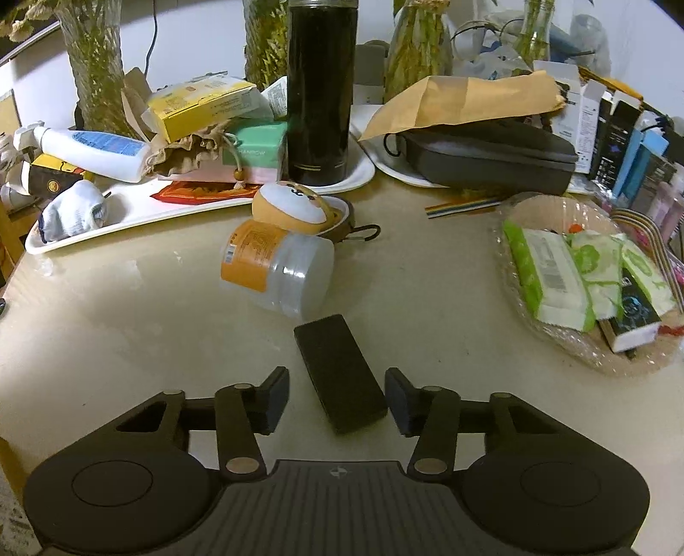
From this vantage point, how far off is the flat black box near (340, 372)?

approx. 0.171 m

Estimate, in the real 3D scene, the distance from the flat black box near (340, 372) to the round orange pouch near (297, 208).

approx. 0.124 m

What's the 3D distance the orange label near (250, 255) to pixel (301, 211)?

approx. 0.066 m

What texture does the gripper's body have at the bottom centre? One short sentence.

It has fine parallel ridges.

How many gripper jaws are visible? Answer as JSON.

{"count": 2}

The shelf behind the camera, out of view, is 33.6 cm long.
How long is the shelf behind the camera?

33.6 cm long

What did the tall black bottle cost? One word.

Unknown

